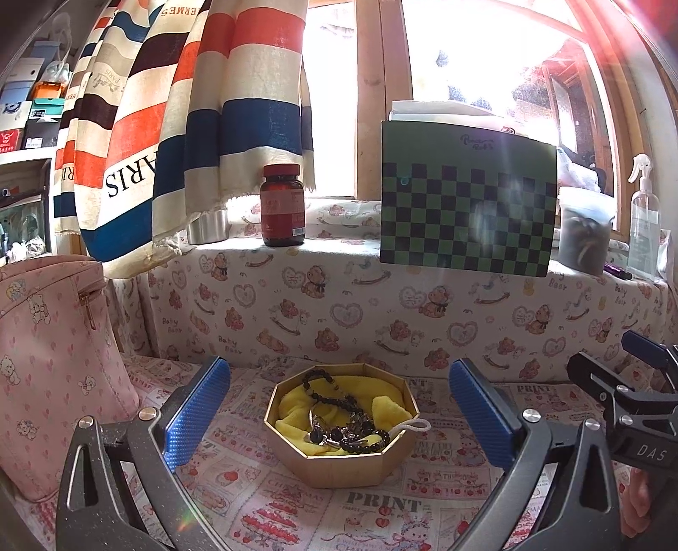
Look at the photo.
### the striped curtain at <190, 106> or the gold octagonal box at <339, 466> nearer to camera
gold octagonal box

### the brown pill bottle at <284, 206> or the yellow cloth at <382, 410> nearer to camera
yellow cloth

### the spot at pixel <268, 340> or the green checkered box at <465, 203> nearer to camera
green checkered box at <465, 203>

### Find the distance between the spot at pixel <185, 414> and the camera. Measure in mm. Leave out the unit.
68

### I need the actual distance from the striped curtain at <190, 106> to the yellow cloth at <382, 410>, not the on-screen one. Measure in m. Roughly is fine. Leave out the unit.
0.34

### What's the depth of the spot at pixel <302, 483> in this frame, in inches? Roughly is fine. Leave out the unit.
6

